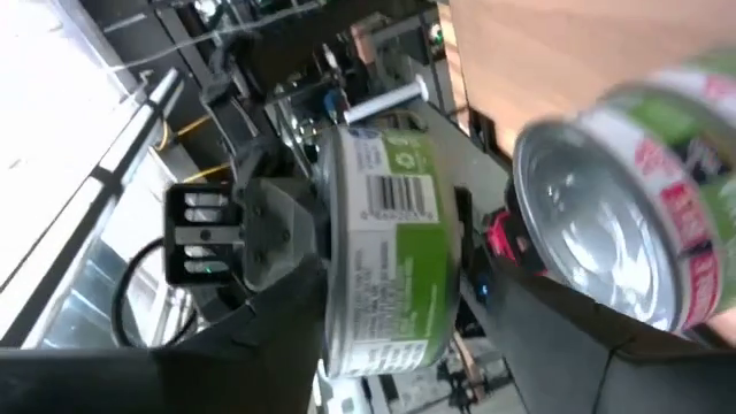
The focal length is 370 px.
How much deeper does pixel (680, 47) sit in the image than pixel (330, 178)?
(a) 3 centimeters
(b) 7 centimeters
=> b
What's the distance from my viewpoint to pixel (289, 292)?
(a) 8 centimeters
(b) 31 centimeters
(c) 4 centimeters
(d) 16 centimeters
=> a
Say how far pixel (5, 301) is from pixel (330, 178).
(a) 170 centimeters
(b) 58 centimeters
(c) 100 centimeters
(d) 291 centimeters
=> a
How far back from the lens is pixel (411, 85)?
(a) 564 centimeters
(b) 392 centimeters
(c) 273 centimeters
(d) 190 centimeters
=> b
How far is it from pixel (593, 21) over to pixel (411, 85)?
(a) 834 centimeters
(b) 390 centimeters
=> b
